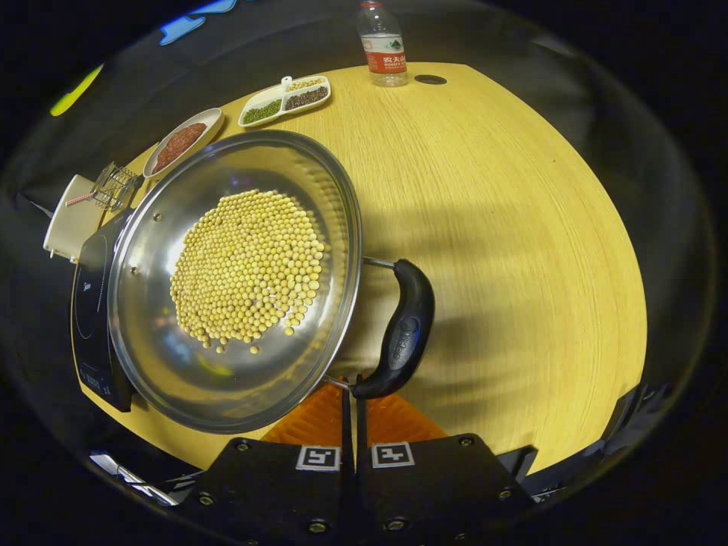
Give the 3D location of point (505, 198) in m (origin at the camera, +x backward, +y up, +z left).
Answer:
(-0.203, 0.084, -0.142)

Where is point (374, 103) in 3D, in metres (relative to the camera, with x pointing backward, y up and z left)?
(-0.275, 0.281, -0.021)

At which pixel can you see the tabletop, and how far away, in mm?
(503, 227), 195 mm

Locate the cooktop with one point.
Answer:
(89, 318)

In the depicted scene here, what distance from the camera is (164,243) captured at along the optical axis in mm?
213

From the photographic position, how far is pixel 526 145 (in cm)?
21.7

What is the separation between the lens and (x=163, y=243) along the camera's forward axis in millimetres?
212

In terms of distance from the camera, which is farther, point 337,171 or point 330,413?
point 337,171

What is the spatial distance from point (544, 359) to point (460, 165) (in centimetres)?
22.7

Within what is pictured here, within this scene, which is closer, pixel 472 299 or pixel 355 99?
pixel 472 299

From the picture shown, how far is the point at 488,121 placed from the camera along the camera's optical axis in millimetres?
236

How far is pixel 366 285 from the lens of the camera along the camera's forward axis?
0.197m

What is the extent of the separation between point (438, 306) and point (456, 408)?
0.319ft

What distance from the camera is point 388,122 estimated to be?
25.6 cm

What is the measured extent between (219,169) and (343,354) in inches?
9.51

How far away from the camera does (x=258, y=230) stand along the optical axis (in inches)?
8.28

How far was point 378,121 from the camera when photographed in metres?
0.259

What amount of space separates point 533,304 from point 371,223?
0.549 ft
